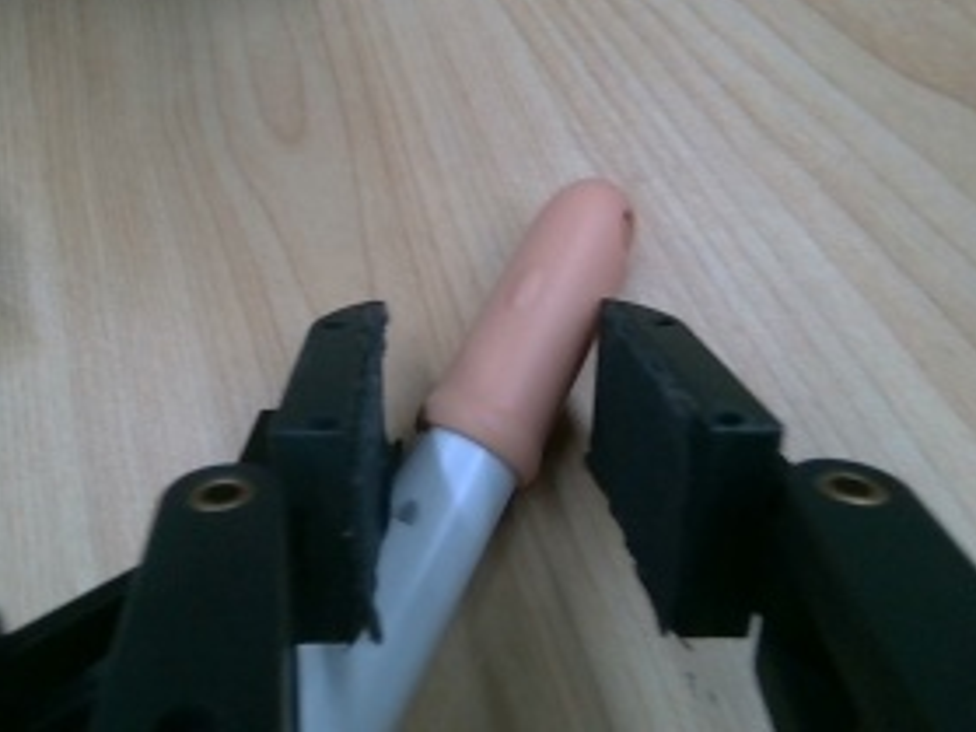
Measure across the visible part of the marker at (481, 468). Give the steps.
Actual size ≈ 1.2 cm
Edge pixels: (423, 438), (516, 487)
Size in pixels = √((516 - 423)² + (487 - 438)²) = 105 px
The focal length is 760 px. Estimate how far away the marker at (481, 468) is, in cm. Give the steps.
Distance = focal length × actual size / size in pixels = 760 × 1.2 / 105 = 8.7 cm
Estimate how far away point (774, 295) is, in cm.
12.0
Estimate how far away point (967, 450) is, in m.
0.109
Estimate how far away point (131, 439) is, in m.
0.111
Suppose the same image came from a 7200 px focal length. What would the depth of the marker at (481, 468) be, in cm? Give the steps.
Distance = focal length × actual size / size in pixels = 7200 × 1.2 / 105 = 82.3 cm
